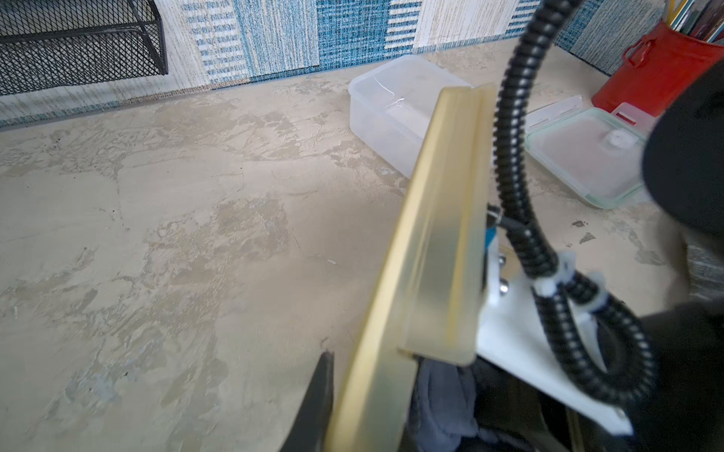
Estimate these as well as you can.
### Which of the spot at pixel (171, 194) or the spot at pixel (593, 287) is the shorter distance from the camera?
The spot at pixel (593, 287) is nearer.

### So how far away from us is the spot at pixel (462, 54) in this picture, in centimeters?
Maybe 49.8 centimetres.

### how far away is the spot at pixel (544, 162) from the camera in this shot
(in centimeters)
Approximately 35.0 centimetres.

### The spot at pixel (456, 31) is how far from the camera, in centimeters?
About 52.8 centimetres from the camera.

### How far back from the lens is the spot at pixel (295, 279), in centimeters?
Around 24.7 centimetres.

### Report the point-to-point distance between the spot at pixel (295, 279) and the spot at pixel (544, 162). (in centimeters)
Roughly 36.3 centimetres.

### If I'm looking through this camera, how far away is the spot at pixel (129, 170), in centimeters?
Approximately 30.6 centimetres.

